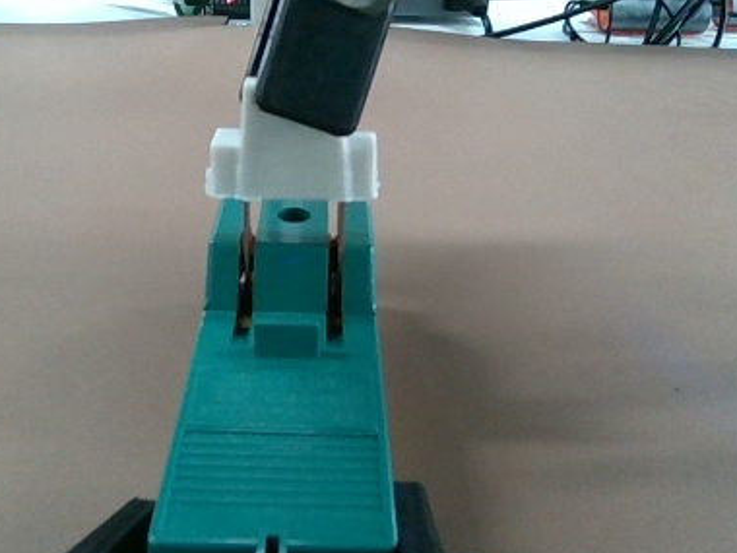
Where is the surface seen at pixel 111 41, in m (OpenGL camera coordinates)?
(-0.182, 0.166, -0.512)

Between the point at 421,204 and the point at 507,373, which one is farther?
the point at 421,204

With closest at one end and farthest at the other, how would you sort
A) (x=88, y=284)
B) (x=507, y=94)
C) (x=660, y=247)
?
(x=88, y=284)
(x=660, y=247)
(x=507, y=94)

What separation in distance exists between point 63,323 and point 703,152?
1.038ft

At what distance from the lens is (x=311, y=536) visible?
0.414 ft

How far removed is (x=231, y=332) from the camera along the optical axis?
17.2cm

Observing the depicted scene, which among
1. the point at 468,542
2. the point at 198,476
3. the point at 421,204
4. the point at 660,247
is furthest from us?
the point at 421,204

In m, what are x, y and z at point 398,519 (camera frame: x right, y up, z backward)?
(0.005, -0.045, -0.143)

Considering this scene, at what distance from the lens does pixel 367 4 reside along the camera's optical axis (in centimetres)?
15.4

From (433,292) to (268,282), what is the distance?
0.089m

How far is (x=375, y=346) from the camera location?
0.565 ft

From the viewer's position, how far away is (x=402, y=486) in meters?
0.160

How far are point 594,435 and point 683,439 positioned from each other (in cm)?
2.3

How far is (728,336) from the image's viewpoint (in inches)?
9.51

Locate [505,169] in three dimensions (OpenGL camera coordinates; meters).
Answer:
(0.063, 0.050, -0.350)

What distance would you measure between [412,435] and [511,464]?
25 mm

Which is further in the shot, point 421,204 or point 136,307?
point 421,204

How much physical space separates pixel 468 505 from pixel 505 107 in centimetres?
30.2

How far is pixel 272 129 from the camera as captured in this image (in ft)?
0.557

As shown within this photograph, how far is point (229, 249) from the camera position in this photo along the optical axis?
0.578 feet

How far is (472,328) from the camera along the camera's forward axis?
236mm

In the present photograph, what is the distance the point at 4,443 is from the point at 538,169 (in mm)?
257

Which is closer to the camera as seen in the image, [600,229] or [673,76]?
[600,229]
